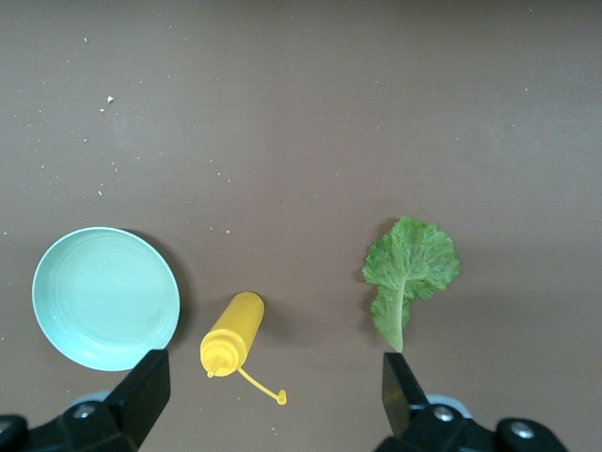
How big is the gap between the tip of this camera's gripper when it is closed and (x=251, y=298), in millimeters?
318

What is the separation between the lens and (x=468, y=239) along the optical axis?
1.590ft

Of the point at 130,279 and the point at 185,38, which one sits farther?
the point at 130,279

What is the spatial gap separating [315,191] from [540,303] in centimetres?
34.4

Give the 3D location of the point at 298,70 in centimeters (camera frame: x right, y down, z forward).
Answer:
(-0.6, -19.9, 45.9)

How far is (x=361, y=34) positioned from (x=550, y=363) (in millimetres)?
513

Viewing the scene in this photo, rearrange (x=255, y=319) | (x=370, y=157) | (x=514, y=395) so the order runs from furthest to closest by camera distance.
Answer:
(x=514, y=395) > (x=370, y=157) > (x=255, y=319)

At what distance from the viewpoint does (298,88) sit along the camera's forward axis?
462 mm

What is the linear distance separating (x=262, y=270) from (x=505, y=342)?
13.82 inches

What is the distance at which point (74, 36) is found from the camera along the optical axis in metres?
0.459

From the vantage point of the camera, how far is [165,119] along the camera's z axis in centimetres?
47.0

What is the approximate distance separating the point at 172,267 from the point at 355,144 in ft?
0.970

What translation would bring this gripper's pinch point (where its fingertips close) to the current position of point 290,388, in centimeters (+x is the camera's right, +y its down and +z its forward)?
(-0.8, 17.0, 35.5)

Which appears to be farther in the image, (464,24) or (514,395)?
(514,395)

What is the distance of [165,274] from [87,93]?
0.256 m

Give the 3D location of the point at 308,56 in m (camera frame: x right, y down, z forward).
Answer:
(0.006, -0.216, 0.456)

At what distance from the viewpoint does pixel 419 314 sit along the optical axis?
50.1cm

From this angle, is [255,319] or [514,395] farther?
[514,395]

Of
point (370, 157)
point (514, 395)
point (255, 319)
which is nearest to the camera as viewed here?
point (255, 319)

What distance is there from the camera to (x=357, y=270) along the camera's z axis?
49.4cm

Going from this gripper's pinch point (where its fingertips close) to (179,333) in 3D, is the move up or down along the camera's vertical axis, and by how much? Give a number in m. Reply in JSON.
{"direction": "down", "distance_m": 0.089}

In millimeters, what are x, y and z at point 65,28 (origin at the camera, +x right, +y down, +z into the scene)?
(-302, -253, 458)

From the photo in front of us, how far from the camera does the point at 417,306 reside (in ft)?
1.639

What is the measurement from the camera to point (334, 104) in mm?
463

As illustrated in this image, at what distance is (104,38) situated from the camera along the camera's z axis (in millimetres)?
458

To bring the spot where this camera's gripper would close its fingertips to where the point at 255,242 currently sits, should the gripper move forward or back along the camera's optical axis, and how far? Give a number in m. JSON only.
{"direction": "forward", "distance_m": 0.326}

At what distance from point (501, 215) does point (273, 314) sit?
335mm
